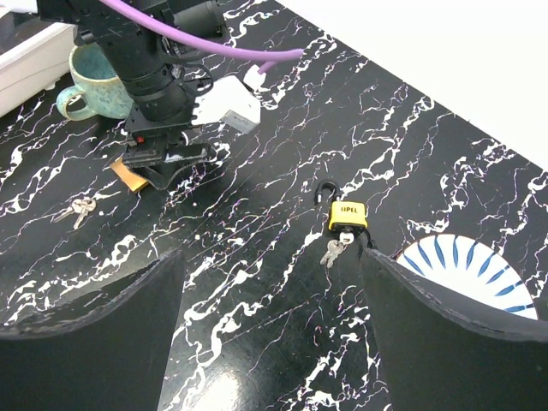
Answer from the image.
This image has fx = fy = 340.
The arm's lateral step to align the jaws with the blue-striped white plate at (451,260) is 24 centimetres to the right.
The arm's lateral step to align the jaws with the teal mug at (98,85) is 23 centimetres to the left.
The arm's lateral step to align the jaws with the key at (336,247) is 8 centimetres to the right.
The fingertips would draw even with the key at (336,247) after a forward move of 18 centimetres.
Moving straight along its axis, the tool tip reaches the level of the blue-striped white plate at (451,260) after 16 centimetres.
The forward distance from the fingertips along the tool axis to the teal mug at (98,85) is 32 centimetres.
